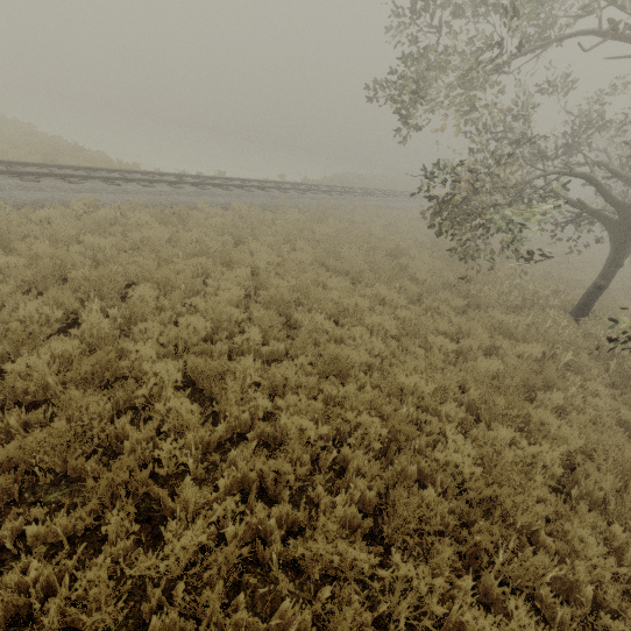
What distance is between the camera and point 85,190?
469 inches

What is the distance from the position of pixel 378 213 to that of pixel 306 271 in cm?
1195

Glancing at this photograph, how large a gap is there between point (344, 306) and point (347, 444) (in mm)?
3750

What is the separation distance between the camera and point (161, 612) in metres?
3.18

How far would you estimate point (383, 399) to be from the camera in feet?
19.2

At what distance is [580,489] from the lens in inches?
201

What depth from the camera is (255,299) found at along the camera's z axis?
8436 mm

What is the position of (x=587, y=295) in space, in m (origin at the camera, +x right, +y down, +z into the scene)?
(7.82, -0.62, 10.76)

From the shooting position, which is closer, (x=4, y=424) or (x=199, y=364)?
(x=4, y=424)

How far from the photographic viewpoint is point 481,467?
5.00 m

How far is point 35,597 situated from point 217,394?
111 inches

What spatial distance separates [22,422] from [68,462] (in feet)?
2.71

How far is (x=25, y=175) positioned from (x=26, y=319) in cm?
872

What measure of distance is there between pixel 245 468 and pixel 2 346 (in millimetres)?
3785

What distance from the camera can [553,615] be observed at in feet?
12.3

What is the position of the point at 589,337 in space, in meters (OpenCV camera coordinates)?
(7.41, 0.55, 10.16)

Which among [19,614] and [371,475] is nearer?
[19,614]

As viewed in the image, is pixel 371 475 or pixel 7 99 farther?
pixel 7 99

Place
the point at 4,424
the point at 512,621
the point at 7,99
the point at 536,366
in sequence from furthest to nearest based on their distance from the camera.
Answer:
the point at 7,99 → the point at 536,366 → the point at 4,424 → the point at 512,621

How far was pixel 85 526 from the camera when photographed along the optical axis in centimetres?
362

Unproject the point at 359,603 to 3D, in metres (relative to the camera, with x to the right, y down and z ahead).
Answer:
(0.40, 2.63, 3.56)

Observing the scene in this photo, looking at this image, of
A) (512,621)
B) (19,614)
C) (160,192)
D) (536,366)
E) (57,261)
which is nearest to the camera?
(19,614)
